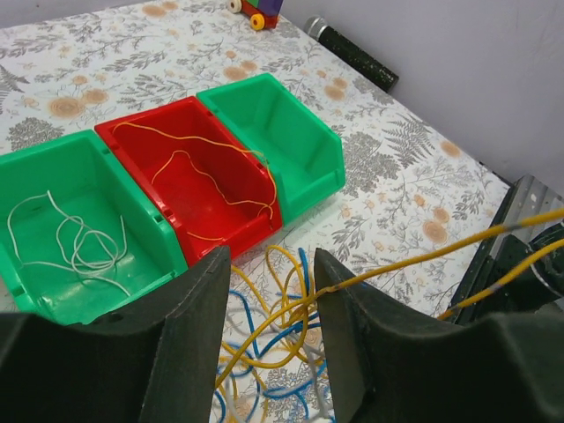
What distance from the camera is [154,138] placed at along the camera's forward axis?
1.274 ft

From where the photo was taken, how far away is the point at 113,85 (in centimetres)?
48.5

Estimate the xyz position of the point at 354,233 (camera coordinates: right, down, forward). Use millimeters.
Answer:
(105, 25, 458)

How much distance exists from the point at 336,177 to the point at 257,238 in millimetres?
142

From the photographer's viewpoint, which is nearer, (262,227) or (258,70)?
(262,227)

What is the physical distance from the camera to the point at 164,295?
0.09 m

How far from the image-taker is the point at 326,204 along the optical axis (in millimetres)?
474

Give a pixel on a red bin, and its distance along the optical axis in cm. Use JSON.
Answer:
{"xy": [220, 220], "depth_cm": 40.8}

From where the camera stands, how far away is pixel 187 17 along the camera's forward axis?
0.63 metres

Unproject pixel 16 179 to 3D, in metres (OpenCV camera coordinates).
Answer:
(-0.232, -0.032, 0.306)

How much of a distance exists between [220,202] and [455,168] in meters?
0.43

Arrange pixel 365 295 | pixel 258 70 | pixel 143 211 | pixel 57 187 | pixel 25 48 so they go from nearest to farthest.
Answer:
pixel 365 295 → pixel 143 211 → pixel 57 187 → pixel 25 48 → pixel 258 70

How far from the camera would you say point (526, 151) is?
63.6cm

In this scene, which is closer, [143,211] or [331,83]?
[143,211]

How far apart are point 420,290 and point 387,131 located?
0.30 metres

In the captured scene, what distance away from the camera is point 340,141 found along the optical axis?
1.427 feet

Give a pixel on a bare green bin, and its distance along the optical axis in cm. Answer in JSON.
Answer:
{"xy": [291, 132], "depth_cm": 47.7}

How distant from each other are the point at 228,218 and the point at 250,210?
2.9cm

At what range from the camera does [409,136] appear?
0.62m
